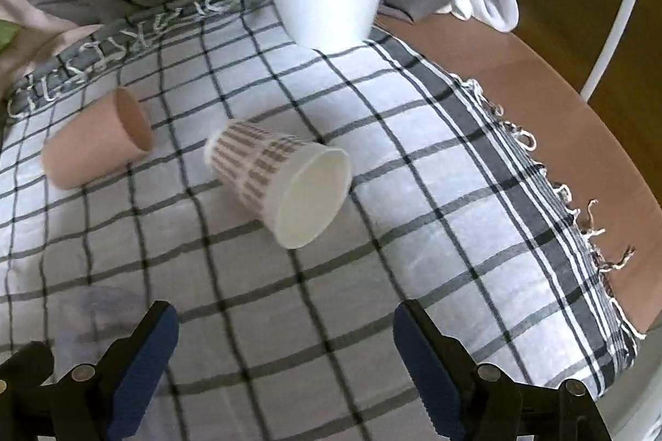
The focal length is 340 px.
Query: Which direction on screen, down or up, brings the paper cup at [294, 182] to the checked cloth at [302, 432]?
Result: Down
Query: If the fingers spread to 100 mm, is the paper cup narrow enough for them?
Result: Yes
